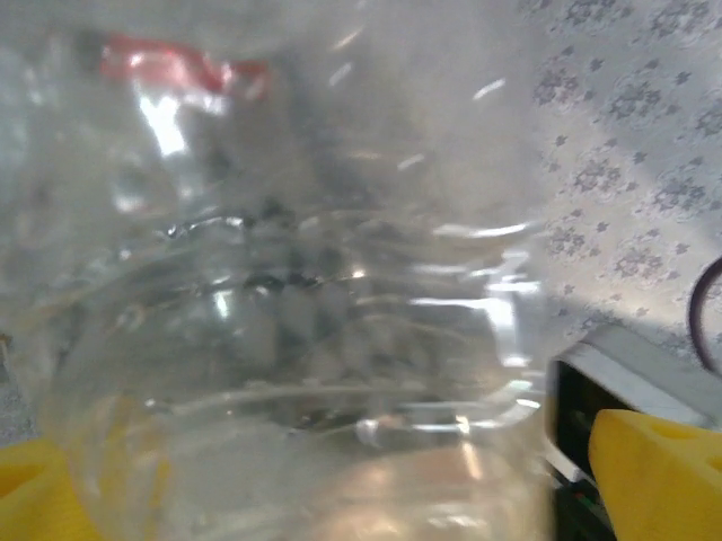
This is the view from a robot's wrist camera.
In camera coordinates, point (43, 242) has a depth of 0.289 m.
Relative to point (116, 139), point (530, 202) is further back by 0.215 m.
In camera coordinates, point (204, 298) has a depth of 0.317 m.
From the lens, point (116, 177) is about 0.328 m away.
